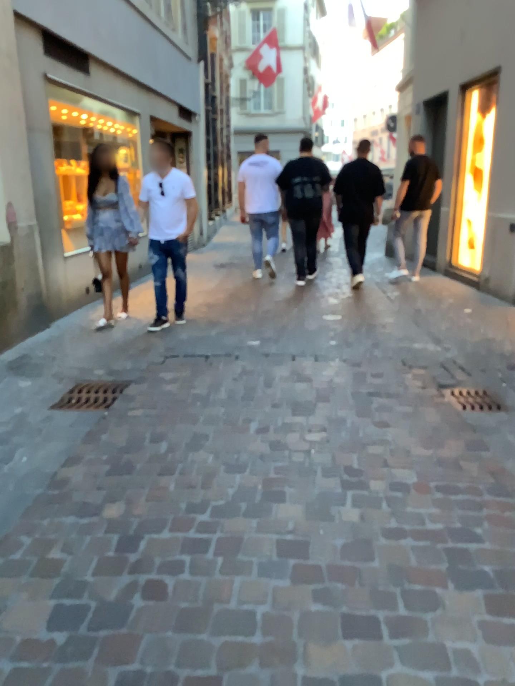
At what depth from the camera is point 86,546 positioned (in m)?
2.01

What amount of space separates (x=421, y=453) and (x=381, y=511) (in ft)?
1.98

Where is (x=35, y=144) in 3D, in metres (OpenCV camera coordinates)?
(-1.88, -1.62, 4.77)

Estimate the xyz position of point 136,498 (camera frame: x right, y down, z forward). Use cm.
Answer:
(-49, 67, 231)

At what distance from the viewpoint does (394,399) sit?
3381mm

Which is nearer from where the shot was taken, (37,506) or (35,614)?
(35,614)

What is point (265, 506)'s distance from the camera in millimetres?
2215

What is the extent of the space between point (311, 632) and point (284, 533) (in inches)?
18.5

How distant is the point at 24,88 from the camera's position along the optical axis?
14.9ft

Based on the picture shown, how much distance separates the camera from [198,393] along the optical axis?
3490mm

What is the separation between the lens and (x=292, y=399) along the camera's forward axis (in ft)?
11.0

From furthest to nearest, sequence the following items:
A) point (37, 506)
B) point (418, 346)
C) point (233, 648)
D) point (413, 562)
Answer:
point (418, 346)
point (37, 506)
point (413, 562)
point (233, 648)

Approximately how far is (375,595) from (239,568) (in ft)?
1.46

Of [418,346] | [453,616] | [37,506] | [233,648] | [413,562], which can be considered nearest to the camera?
[233,648]

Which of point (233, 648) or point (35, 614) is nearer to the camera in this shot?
point (233, 648)

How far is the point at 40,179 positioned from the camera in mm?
4840

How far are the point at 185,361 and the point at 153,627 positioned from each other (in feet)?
8.51

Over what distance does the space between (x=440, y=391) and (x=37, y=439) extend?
2.37 metres

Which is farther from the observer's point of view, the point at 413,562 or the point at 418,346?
the point at 418,346

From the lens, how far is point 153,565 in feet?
6.18

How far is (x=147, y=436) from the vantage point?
291 centimetres

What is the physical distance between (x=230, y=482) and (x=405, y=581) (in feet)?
2.84

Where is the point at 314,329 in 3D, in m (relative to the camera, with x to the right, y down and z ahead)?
(0.51, -0.05, 4.95)
